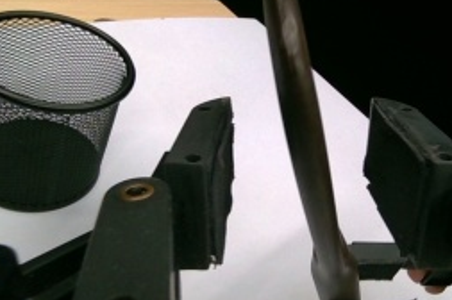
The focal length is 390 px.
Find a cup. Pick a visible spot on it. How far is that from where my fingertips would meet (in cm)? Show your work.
Where the fingertips would meet: pixel (309, 137), depth ≈ 11.2 cm
Cup: pixel (50, 72), depth ≈ 26.2 cm
Ahead = object depth − fingertip depth = 26.2 − 11.2 = 15.0 cm
Right of the fingertips ≈ -16.2 cm
Down from the fingertips ≈ -4.1 cm
Total distance = √(ahead² + right² + down²) = √(15.0² + (-16.2)² + (-4.1)²) = 22.5 cm
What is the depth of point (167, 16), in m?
0.557
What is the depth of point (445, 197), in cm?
8.1
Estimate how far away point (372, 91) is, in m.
1.293
